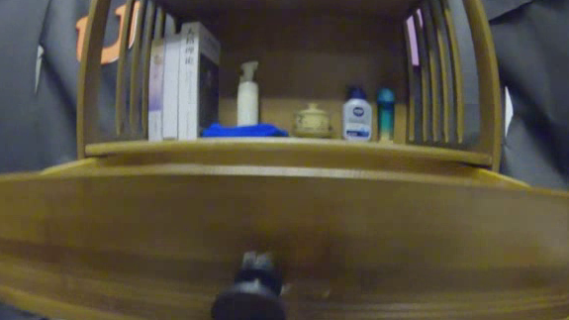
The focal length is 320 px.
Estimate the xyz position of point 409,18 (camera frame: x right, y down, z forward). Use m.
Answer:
(0.287, -0.395, 0.625)

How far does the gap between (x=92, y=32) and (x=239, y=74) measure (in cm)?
38.6

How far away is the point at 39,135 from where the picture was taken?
0.970 metres

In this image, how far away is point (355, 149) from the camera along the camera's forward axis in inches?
13.71

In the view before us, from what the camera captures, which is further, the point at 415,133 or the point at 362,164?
the point at 415,133

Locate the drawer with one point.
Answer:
(409, 263)

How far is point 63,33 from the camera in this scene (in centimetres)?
98.2

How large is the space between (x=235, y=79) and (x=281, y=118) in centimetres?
15.1

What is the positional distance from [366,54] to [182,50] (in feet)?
1.327

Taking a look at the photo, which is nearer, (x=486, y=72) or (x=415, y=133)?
(x=486, y=72)

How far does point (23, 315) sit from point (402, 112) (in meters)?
1.504

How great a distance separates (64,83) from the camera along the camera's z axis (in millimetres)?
1003

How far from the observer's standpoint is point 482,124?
361 millimetres

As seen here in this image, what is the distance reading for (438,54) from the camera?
0.497m

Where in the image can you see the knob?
(249, 307)

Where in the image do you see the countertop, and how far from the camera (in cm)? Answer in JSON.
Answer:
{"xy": [290, 149], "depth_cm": 35.1}

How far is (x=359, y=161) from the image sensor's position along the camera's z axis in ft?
1.143

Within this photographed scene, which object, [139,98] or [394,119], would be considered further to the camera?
[394,119]

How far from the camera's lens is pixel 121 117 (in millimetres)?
477

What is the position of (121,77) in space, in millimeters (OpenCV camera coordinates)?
(-265, -175, 472)
